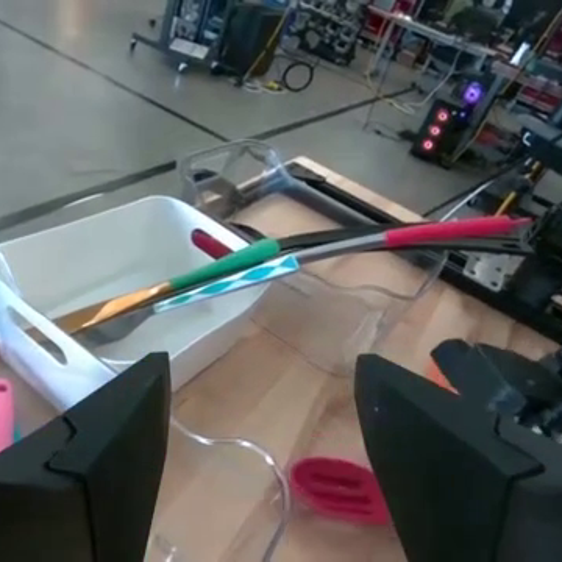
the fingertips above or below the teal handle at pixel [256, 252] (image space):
Below.
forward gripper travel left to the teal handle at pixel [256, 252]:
30.7 cm.
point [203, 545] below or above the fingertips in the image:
Below.
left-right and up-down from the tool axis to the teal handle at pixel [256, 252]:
2.0 cm to the right, 6.1 cm down.
